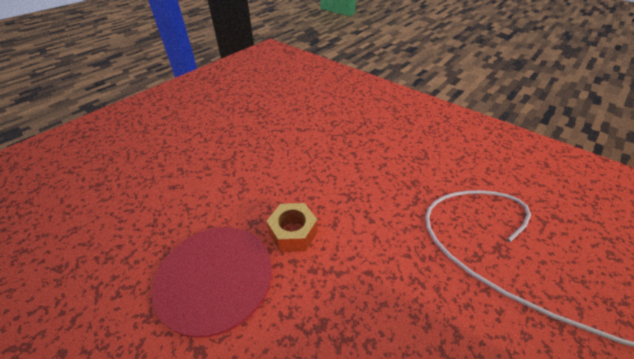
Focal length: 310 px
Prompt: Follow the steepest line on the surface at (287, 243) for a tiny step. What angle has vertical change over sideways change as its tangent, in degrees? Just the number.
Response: 90

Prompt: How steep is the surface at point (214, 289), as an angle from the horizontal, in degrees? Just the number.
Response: 0

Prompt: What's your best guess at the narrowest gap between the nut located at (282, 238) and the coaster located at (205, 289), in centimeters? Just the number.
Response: 0.9

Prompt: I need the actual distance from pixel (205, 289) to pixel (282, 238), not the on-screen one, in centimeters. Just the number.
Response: 7.1

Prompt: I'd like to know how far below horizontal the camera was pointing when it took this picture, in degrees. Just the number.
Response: 45

